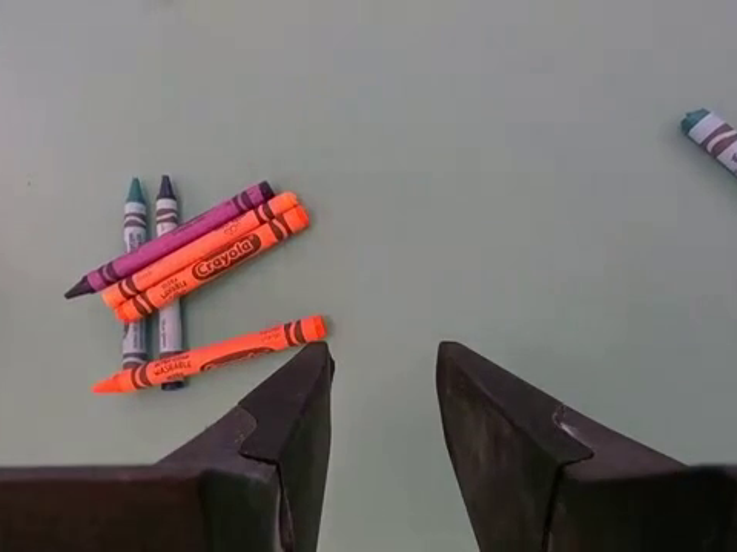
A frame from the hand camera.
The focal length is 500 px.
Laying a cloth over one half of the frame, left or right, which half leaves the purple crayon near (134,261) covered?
left

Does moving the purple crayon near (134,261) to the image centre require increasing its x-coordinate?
yes

